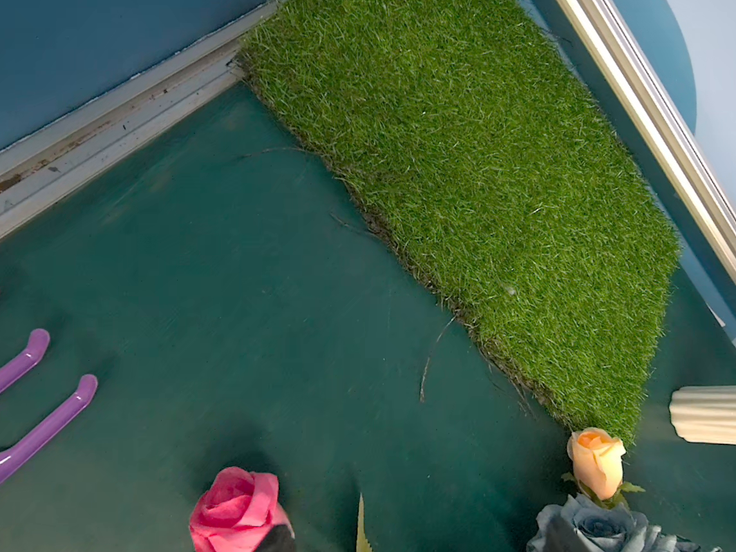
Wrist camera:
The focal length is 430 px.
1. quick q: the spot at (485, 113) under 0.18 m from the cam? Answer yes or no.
no
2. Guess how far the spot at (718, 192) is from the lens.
around 0.425 m
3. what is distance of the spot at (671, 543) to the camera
around 0.273 m
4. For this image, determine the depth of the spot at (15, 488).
around 0.232 m
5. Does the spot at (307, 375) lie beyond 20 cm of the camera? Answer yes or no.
yes
